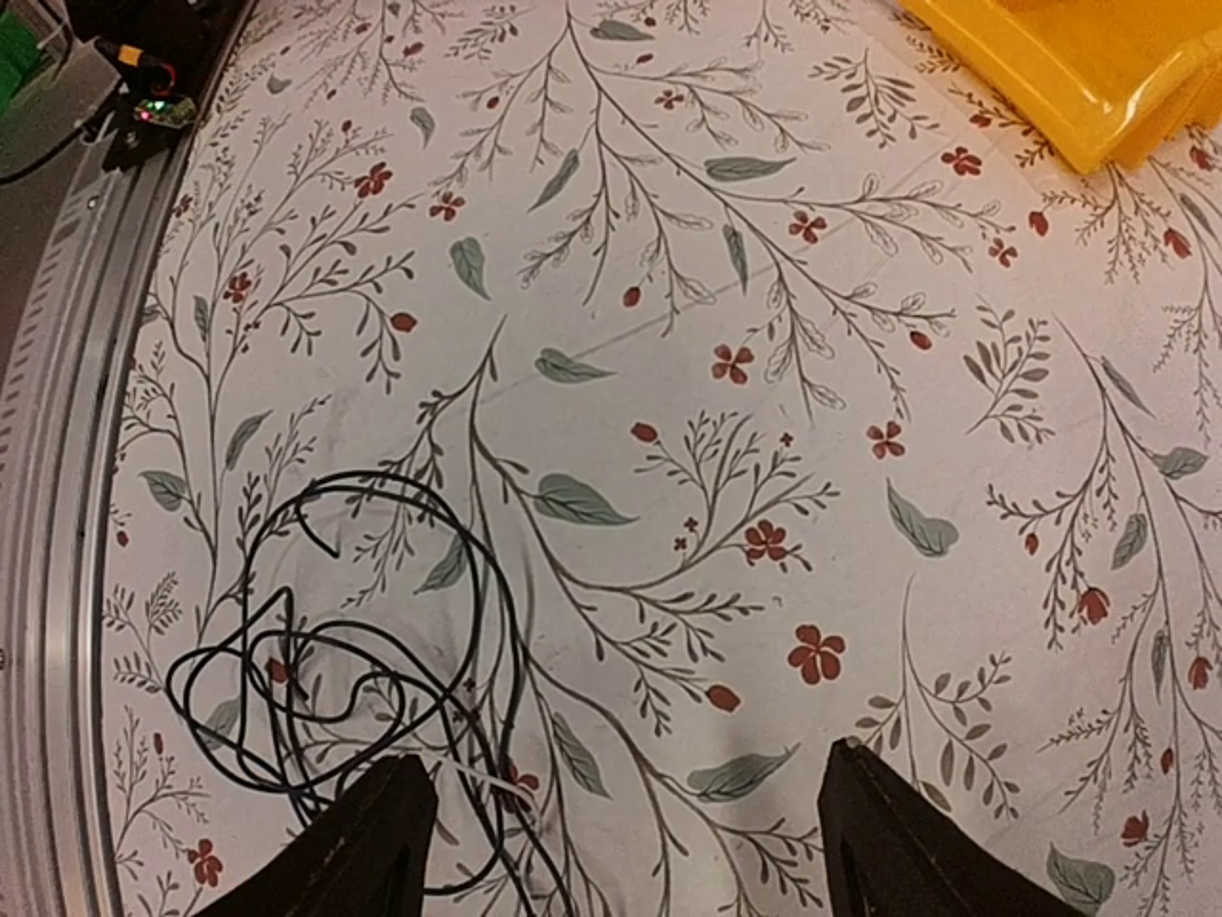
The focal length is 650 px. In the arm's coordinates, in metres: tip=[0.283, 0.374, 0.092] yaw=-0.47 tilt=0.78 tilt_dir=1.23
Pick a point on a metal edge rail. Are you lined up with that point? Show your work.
Metal edge rail: pixel (62, 396)
Where the gripper would land if it went straight down: (660, 735)
Offset right in the picture ≈ -0.301 m
Offset up in the picture ≈ 0.137 m
Picture right, in the arm's axes = (cos(yaw), sin(yaw)) = (cos(-0.47), sin(-0.47)) = (0.892, -0.453)
Picture up, in the arm's axes = (-sin(yaw), cos(yaw)) = (0.453, 0.892)
Move = offset right × picture right + offset up × picture up = -0.301 × (0.892, -0.453) + 0.137 × (0.453, 0.892) = (-0.206, 0.259) m
Goal = tip + move = (0.283, 0.374) + (-0.206, 0.259) = (0.077, 0.633) m
Distance to move = √((-0.206)² + 0.259²) = 0.331 m
Lined up (within 0.02 m)? 0.331 ≥ 0.02, so no
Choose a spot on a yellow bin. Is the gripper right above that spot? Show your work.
Yellow bin: pixel (1110, 75)
Where the gripper would land if it went straight down: (660, 735)
Offset right in the picture ≈ 0.246 m
Offset up in the picture ≈ 0.265 m
Picture right, in the arm's axes = (cos(yaw), sin(yaw)) = (cos(-0.47), sin(-0.47)) = (0.892, -0.453)
Picture up, in the arm's axes = (-sin(yaw), cos(yaw)) = (0.453, 0.892)
Move = offset right × picture right + offset up × picture up = 0.246 × (0.892, -0.453) + 0.265 × (0.453, 0.892) = (0.339, 0.125) m
Goal = tip + move = (0.283, 0.374) + (0.339, 0.125) = (0.622, 0.499) m
Distance to move = √(0.339² + 0.125²) = 0.361 m
Lined up (within 0.02 m)? 0.361 ≥ 0.02, so no
